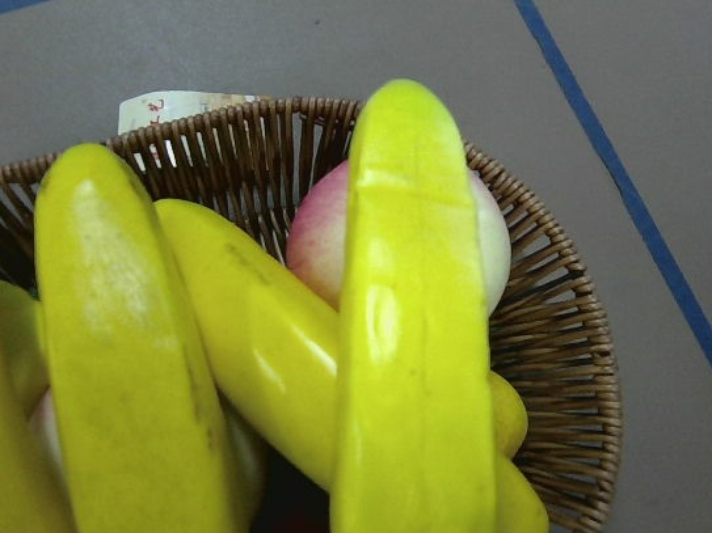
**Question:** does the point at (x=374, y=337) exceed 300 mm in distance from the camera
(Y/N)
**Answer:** N.

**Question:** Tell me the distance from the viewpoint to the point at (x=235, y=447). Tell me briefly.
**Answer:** 173 mm from the camera.

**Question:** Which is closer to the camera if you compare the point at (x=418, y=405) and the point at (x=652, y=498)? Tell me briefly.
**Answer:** The point at (x=418, y=405) is nearer the lens.

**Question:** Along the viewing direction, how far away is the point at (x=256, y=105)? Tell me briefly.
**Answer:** Close to 244 mm.

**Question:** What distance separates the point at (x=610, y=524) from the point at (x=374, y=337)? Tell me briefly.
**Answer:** Just about 191 mm.

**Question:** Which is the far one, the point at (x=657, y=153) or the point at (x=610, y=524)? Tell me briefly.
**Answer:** the point at (x=657, y=153)

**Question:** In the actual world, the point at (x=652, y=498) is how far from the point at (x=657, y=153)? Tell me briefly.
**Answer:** Around 166 mm.

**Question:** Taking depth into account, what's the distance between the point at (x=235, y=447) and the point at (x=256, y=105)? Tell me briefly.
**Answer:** roughly 136 mm

